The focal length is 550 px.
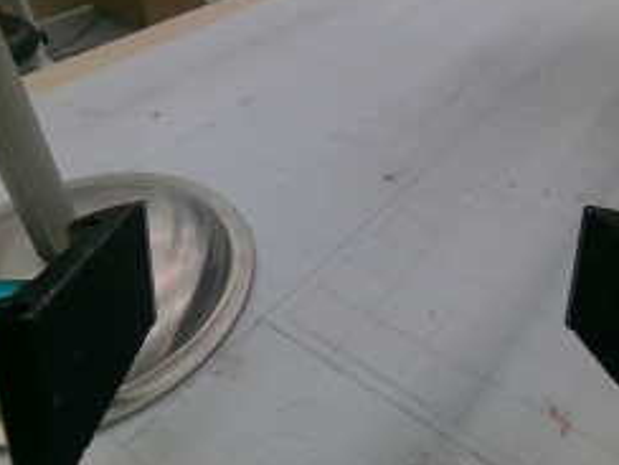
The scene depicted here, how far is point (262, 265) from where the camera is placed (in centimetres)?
23.4

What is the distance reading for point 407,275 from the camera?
0.225 metres

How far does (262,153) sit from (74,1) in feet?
8.225

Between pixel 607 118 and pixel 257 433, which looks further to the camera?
pixel 607 118

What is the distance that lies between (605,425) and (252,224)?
15.7cm

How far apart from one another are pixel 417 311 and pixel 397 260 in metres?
0.028

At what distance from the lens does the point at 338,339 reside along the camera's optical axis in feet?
0.664

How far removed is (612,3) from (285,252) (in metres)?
0.388

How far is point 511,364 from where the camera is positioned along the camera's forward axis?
19.1 centimetres

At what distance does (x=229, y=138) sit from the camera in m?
0.313

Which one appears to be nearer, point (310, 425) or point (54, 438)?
point (54, 438)

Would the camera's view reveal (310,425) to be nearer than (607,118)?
Yes

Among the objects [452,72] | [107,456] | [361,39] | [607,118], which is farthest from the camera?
[361,39]

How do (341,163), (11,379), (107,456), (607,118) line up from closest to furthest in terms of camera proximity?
(11,379) → (107,456) → (341,163) → (607,118)

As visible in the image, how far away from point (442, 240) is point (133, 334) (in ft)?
0.557

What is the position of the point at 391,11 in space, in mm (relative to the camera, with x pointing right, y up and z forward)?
(70, 187, 458)

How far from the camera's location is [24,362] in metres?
0.067

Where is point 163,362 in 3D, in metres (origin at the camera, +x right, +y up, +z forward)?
(-0.051, -0.045, 0.196)

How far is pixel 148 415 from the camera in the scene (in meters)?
0.183

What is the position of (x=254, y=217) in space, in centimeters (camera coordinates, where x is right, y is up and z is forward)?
(-2.5, 0.7, 25.8)

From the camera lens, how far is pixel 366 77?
1.190ft

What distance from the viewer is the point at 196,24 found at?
0.458 meters

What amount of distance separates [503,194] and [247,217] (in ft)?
0.400
